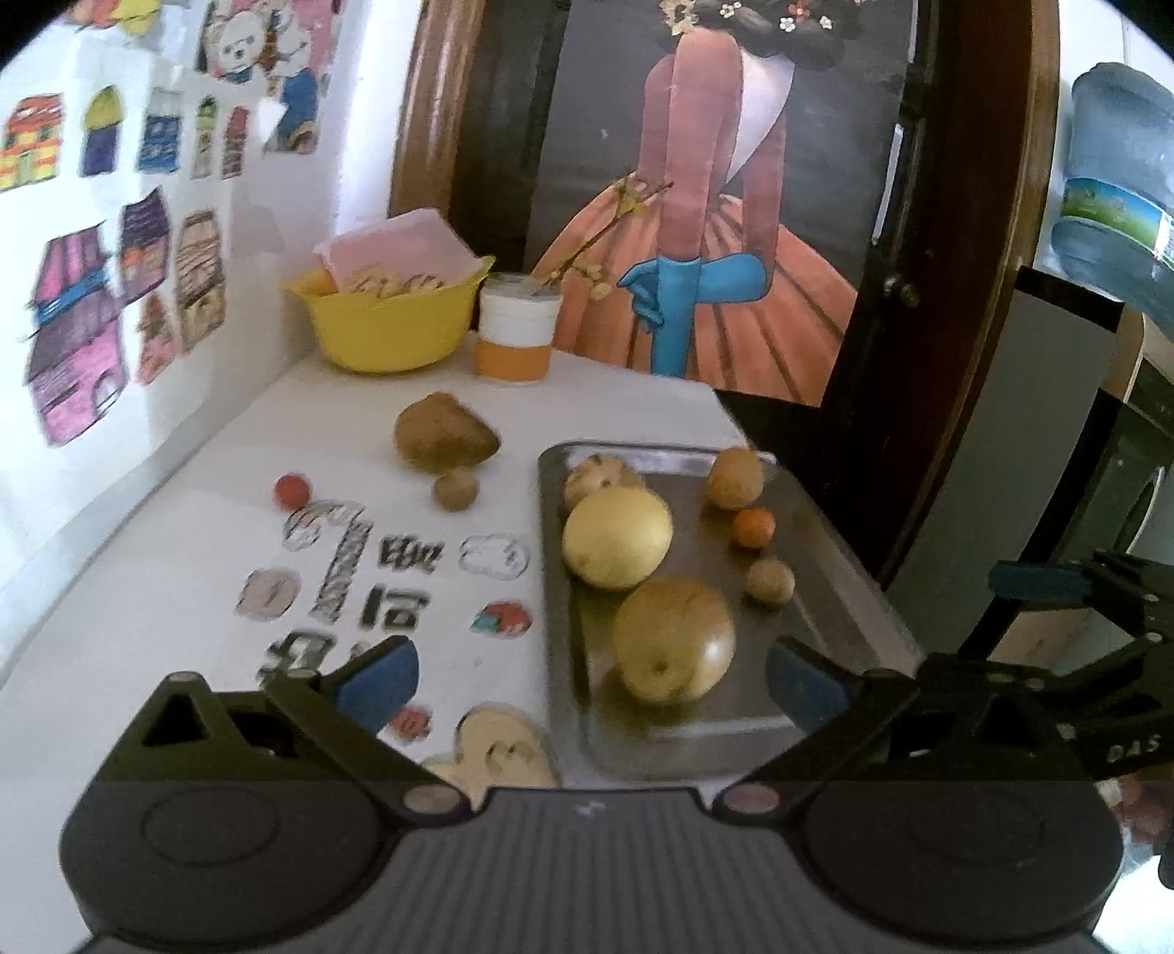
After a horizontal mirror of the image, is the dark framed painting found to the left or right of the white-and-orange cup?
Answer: left
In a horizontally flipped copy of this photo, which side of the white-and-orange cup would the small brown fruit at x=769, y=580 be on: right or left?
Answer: left
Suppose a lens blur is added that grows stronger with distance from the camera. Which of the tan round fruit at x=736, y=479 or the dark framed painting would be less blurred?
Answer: the tan round fruit
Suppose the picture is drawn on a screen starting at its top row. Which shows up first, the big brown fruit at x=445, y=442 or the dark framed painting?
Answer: the dark framed painting
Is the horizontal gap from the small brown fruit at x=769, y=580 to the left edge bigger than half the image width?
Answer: yes
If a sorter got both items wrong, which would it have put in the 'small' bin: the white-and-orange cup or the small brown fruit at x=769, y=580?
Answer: the white-and-orange cup
